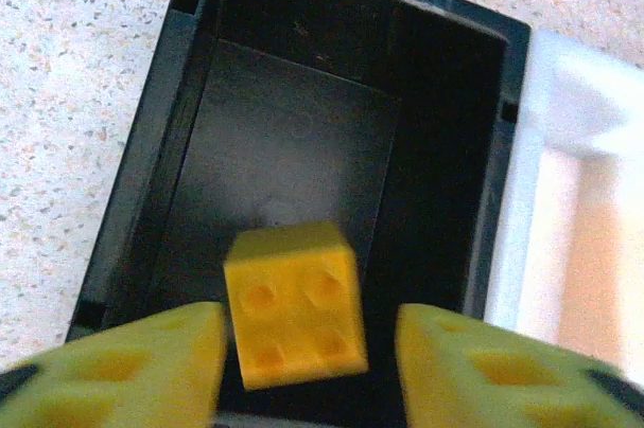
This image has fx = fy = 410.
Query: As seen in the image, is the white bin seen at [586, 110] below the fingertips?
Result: No
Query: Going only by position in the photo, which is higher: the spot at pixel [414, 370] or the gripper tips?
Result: The gripper tips
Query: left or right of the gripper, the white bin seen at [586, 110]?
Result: Right
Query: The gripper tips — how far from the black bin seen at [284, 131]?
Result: 121 mm
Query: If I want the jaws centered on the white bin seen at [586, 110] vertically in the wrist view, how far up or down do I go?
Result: 15 mm up
